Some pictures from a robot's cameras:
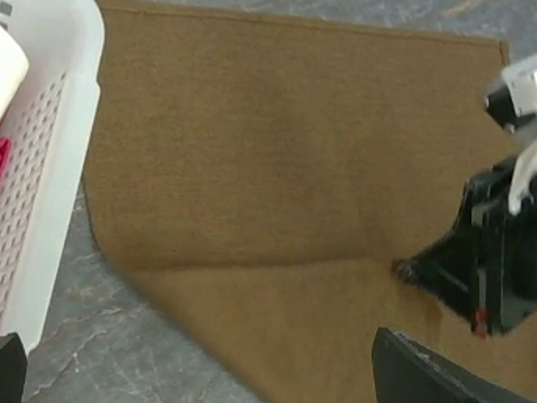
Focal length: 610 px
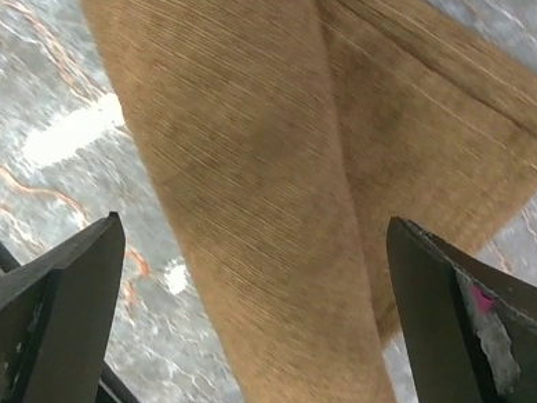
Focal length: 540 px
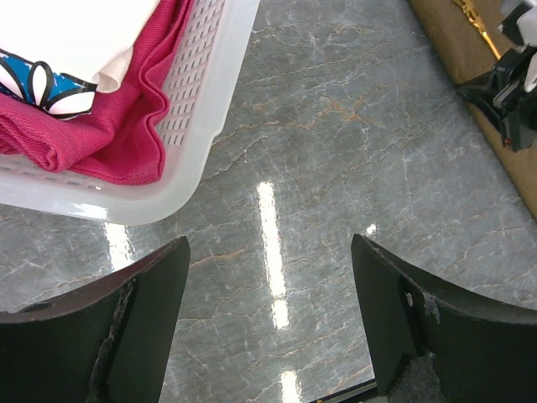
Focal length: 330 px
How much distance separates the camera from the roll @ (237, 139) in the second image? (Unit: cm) 14.7
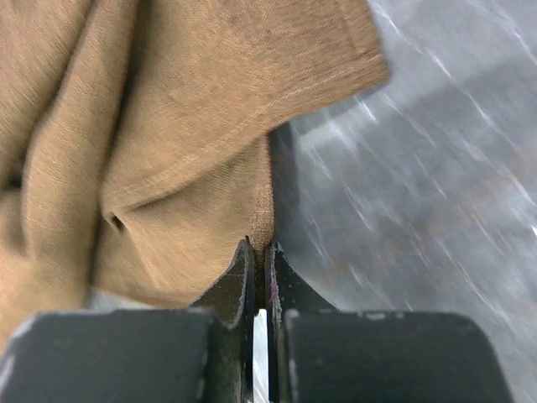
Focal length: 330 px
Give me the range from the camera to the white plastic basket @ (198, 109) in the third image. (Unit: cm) 18.5
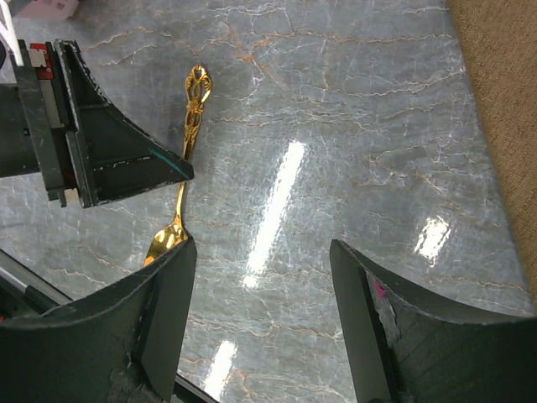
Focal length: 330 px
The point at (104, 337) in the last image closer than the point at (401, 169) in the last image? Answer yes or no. yes
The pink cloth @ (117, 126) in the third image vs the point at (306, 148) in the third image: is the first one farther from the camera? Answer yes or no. no
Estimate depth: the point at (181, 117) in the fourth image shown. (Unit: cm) 15.2
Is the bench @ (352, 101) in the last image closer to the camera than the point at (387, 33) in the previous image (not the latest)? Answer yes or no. no
